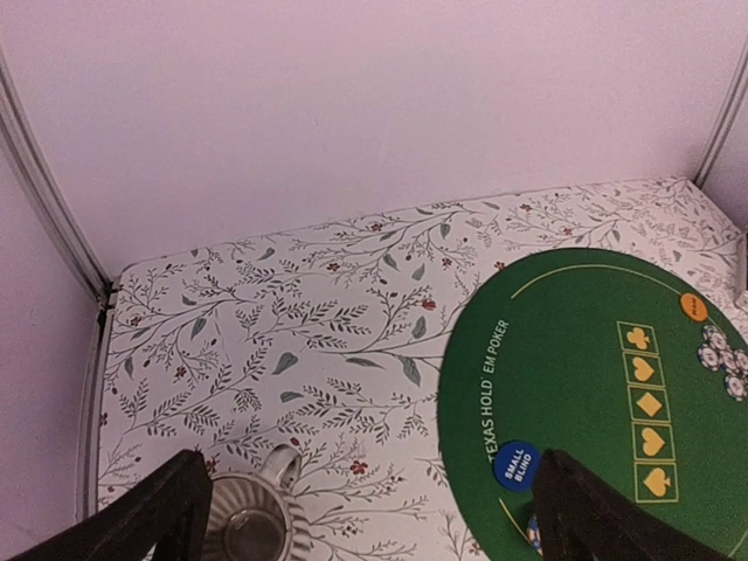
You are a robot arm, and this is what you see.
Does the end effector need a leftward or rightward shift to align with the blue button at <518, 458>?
Confirmed: right.

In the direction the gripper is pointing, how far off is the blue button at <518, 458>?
Roughly 15.7 centimeters.

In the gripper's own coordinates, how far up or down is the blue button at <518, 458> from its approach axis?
It's 20.2 centimeters down.

